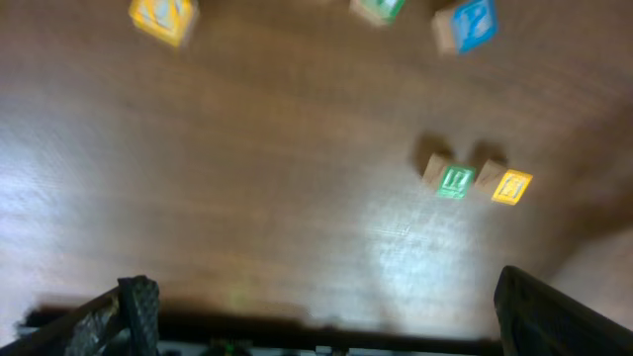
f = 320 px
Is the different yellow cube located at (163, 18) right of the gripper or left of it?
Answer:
Left
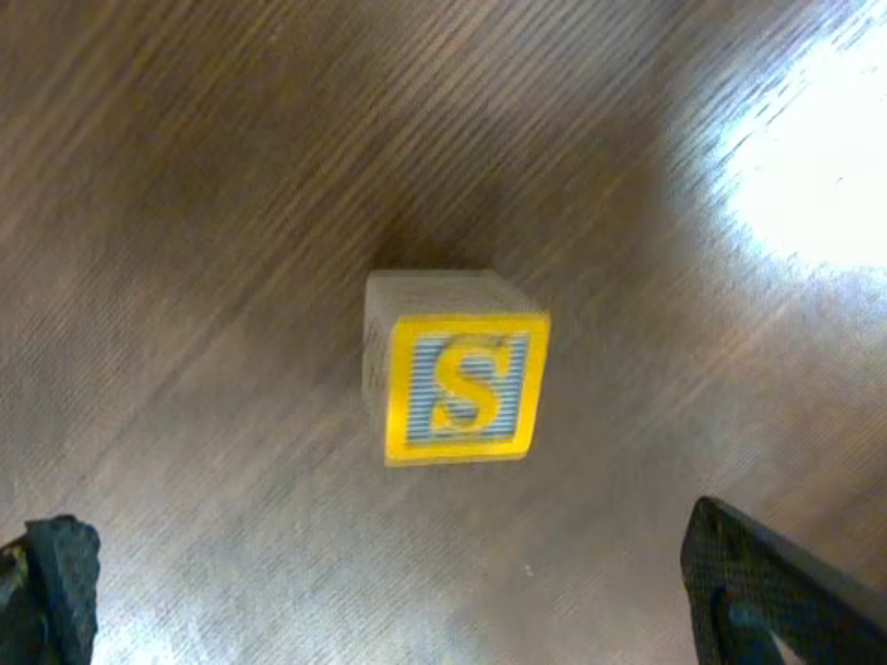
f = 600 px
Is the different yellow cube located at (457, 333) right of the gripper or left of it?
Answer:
Right
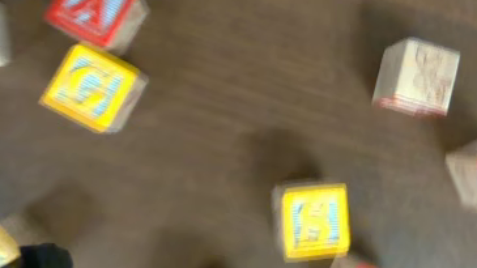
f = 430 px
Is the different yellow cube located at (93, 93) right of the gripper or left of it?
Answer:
Left
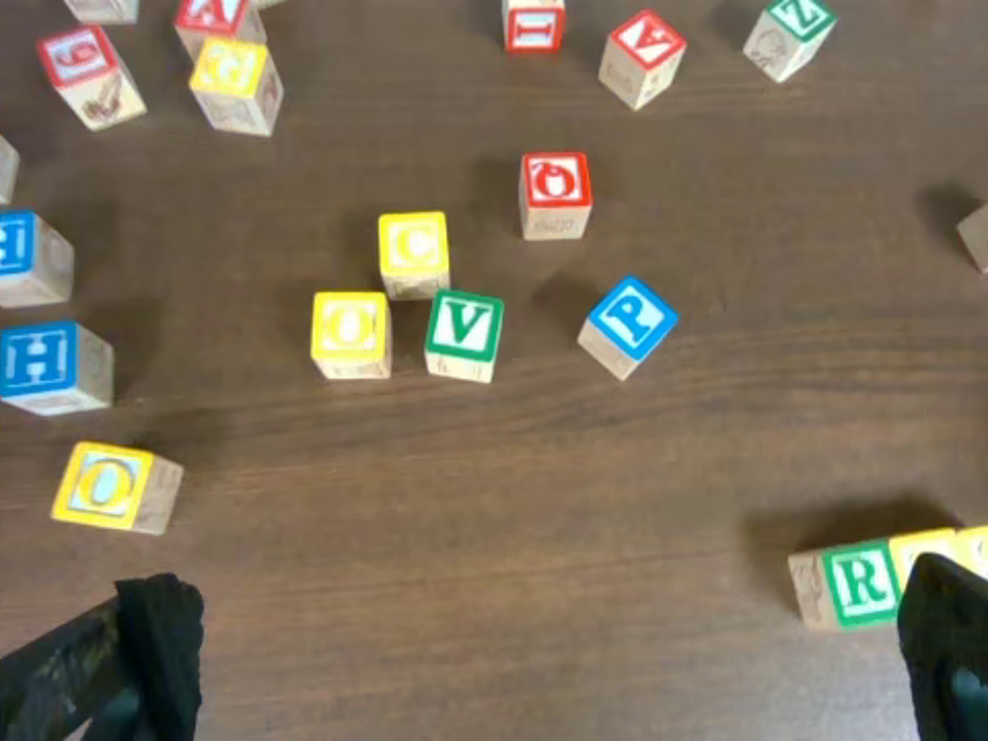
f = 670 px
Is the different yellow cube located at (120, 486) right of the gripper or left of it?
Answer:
Left
